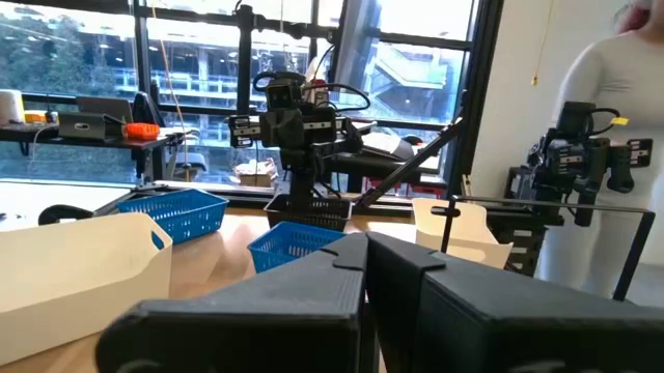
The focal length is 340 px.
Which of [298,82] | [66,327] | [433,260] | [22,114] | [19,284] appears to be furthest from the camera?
[22,114]

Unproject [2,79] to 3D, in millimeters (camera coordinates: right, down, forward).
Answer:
(-2716, -903, 2723)

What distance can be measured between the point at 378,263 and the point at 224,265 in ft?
1.539

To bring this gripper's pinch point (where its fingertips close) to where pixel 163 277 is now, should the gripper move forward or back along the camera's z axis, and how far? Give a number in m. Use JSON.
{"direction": "forward", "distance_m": 0.288}

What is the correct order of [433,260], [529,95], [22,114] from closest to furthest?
[433,260] < [22,114] < [529,95]

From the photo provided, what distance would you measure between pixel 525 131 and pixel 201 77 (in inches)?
116.67

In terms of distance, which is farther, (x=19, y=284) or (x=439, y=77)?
(x=439, y=77)

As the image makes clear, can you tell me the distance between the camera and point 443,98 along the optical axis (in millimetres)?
3081

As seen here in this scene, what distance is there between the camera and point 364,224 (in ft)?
2.464

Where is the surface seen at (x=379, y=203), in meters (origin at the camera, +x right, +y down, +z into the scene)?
(0.112, 0.036, 0.858)

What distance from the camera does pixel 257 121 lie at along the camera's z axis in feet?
1.993

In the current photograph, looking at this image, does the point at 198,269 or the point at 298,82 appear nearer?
the point at 198,269

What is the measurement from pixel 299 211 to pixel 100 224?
36.8cm

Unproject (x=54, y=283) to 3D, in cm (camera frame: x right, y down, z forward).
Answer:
(-36.2, 12.1, 42.8)

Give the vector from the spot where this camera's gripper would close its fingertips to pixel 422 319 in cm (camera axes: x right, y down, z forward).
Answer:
(0.5, 0.4, -5.0)

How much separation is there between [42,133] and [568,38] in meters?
4.013

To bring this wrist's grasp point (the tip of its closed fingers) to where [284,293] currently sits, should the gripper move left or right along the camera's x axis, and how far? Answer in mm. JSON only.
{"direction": "left", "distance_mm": 18}

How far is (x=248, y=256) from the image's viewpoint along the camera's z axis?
550 millimetres

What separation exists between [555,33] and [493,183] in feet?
4.470

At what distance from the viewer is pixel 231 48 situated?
302.9 centimetres

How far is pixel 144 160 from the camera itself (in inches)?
100.21

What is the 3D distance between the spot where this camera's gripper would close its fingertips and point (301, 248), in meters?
0.455

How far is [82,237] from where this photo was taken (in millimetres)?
446

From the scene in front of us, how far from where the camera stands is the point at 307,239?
55.1 cm

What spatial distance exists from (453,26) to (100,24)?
305.2 centimetres

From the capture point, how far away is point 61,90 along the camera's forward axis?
2.832 metres

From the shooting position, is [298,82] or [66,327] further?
[298,82]
